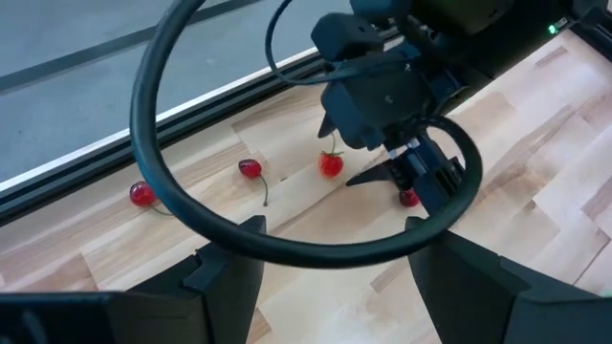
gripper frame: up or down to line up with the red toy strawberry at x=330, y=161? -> down
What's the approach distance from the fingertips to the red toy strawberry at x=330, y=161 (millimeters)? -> 222
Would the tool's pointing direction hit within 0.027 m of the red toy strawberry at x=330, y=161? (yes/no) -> No.
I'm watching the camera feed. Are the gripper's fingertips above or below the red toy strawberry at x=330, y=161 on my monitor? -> Below.
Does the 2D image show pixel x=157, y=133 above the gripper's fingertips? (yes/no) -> Yes.
